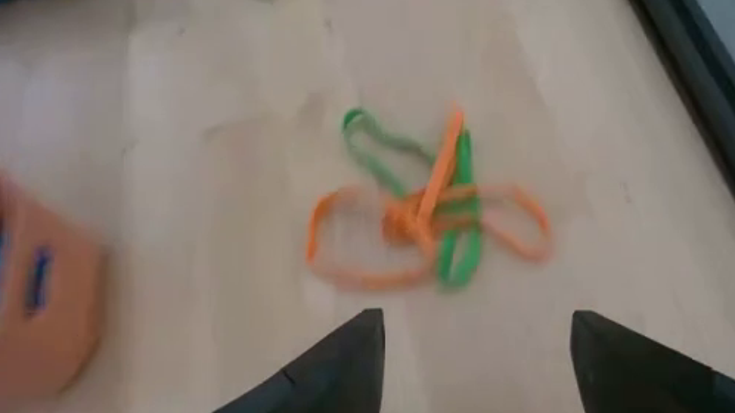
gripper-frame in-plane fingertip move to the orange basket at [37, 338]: Left by 17.6 cm, down by 4.9 cm.
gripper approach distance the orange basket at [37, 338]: 7.6 cm.
